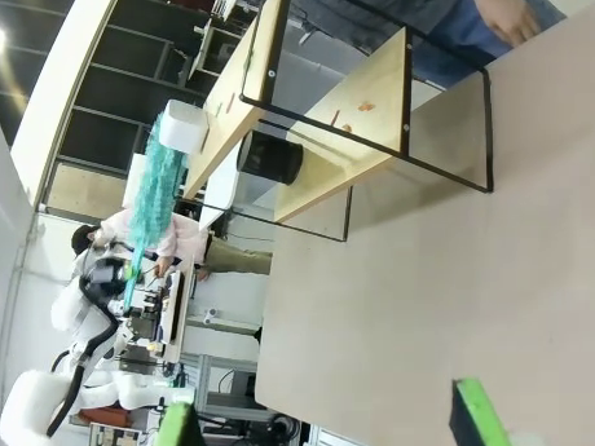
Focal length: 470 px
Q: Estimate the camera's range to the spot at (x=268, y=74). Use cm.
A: 47.5
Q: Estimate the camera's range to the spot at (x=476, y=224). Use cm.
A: 60.9
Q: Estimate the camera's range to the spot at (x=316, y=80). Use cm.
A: 261.5
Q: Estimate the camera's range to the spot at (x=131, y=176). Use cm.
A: 527.8
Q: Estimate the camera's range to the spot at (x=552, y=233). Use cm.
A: 48.4
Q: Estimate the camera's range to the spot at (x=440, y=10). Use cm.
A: 76.0
